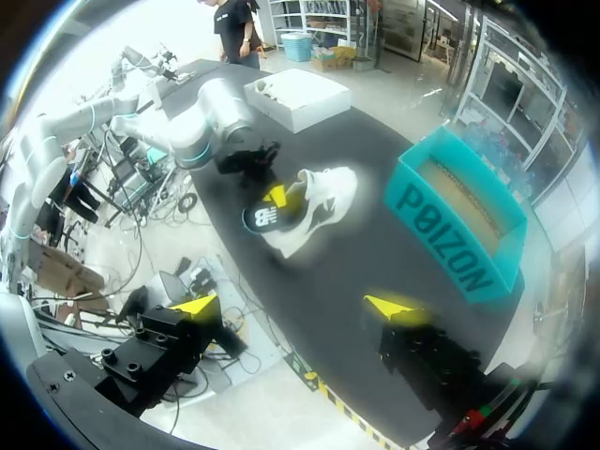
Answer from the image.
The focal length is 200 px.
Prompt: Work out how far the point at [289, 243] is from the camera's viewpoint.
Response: 40.9 cm

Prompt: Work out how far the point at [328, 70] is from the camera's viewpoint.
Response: 241.2 cm

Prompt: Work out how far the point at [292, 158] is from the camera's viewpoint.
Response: 59.3 cm

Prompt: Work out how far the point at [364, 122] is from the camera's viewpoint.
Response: 64.7 cm

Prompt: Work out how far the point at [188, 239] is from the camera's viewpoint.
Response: 138.8 cm

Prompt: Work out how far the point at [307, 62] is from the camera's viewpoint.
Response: 271.3 cm

